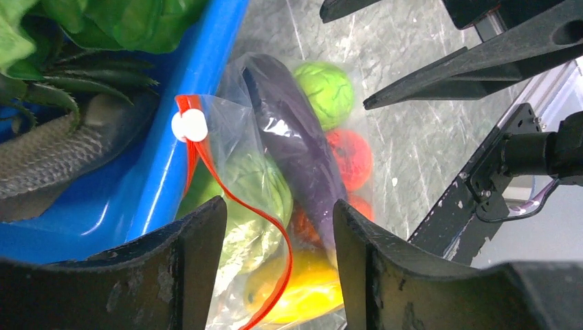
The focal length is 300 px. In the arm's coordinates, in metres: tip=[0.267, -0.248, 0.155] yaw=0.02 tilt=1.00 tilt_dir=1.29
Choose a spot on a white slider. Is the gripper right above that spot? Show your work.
White slider: pixel (189, 124)
Going straight down, the gripper lands at: (250, 196)
Offset right in the image ≈ -0.043 m
Offset up in the image ≈ 0.037 m
Image right, in the arm's axes = (cos(yaw), sin(yaw)) = (cos(0.02), sin(0.02)) = (1.000, 0.020)
Image up, in the arm's axes = (-sin(yaw), cos(yaw)) = (-0.020, 1.000)
Move = offset right × image right + offset up × image up = -0.043 × (1.000, 0.020) + 0.037 × (-0.020, 1.000) = (-0.044, 0.036) m
Target = tip + move = (0.267, -0.248) + (-0.044, 0.036) = (0.223, -0.212) m
Length of the move = √((-0.044)² + 0.036²) = 0.057 m
Lined up (within 0.02 m)? 0.057 ≥ 0.02, so no
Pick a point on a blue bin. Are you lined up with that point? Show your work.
Blue bin: pixel (120, 202)
Going straight down, the gripper lands at: (250, 196)
Offset right in the image ≈ -0.082 m
Offset up in the image ≈ -0.009 m
Image right, in the arm's axes = (cos(yaw), sin(yaw)) = (cos(0.02), sin(0.02)) = (1.000, 0.020)
Image up, in the arm's axes = (-sin(yaw), cos(yaw)) = (-0.020, 1.000)
Move = offset right × image right + offset up × image up = -0.082 × (1.000, 0.020) + (-0.009) × (-0.020, 1.000) = (-0.082, -0.011) m
Target = tip + move = (0.267, -0.248) + (-0.082, -0.011) = (0.185, -0.259) m
Length of the move = √((-0.082)² + (-0.011)²) = 0.083 m
Lined up (within 0.02 m)? 0.083 ≥ 0.02, so no
